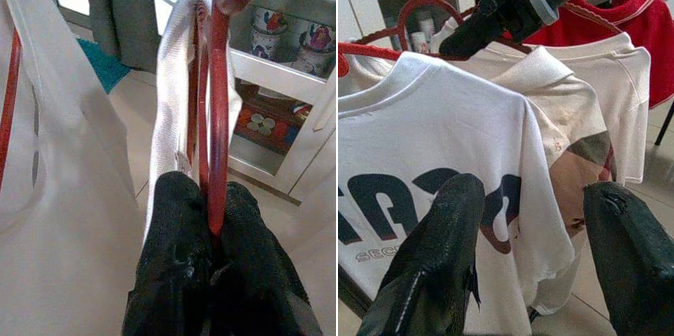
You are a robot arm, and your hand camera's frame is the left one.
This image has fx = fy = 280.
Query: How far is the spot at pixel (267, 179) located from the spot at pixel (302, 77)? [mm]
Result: Approximately 396mm
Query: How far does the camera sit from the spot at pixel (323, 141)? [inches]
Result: Approximately 24.8in
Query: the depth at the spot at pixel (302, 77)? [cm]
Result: Approximately 54.6cm
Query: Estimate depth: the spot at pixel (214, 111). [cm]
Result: Approximately 6.8cm
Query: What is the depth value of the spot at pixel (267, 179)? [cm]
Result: Approximately 87.4cm
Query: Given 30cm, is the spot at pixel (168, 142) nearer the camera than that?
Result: Yes
